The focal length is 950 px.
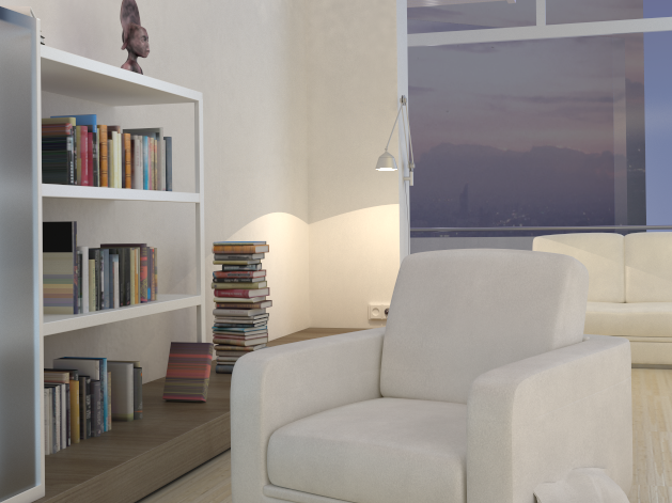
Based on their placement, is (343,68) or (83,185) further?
(343,68)

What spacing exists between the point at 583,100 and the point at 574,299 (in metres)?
13.2

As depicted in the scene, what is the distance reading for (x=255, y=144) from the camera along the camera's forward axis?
6193 mm

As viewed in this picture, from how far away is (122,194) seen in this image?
12.1ft

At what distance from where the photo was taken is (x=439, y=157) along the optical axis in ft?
47.0

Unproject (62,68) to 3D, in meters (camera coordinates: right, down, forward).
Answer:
(-0.98, -0.66, 3.41)

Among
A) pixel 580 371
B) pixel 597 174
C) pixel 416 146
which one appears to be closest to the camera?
pixel 580 371

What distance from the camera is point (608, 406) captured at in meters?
2.72

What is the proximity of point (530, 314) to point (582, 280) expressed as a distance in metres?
0.22

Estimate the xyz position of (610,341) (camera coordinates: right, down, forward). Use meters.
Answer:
(0.84, 0.27, 2.87)

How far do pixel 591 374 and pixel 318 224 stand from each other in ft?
15.3

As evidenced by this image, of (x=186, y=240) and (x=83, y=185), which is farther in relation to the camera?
(x=186, y=240)

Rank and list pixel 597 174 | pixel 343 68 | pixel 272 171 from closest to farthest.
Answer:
pixel 272 171 < pixel 343 68 < pixel 597 174

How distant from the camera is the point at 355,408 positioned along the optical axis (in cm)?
288

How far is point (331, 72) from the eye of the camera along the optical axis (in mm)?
7102

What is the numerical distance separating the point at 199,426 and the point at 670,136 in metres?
6.55

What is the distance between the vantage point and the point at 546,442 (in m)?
2.38

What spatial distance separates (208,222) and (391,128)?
201 centimetres

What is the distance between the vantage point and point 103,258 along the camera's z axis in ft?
12.0

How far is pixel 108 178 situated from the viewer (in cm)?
373

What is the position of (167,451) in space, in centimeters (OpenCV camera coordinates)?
(-61, 72, 349)

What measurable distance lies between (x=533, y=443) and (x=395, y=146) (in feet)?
15.8

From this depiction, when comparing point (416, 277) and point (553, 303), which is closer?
point (553, 303)
